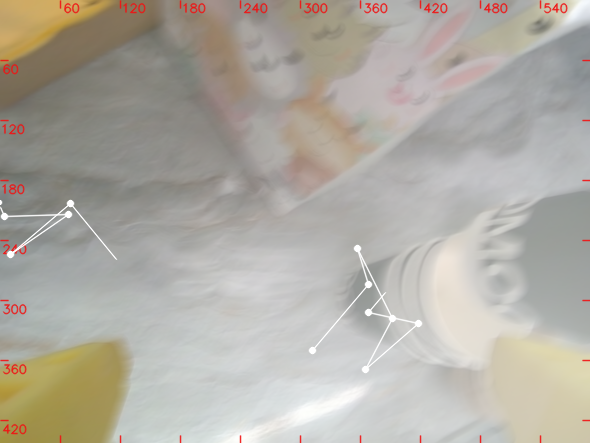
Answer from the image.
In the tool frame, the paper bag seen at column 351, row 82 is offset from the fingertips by 2 cm to the right, 6 cm up and 13 cm forward.
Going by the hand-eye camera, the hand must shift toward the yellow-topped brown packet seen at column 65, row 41 up.
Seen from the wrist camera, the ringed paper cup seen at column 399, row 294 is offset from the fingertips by 7 cm to the right.
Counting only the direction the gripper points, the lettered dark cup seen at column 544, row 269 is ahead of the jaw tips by 6 cm.
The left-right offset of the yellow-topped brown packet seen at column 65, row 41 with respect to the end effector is 18 cm to the left.
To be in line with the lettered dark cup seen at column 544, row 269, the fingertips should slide 10 cm to the right.
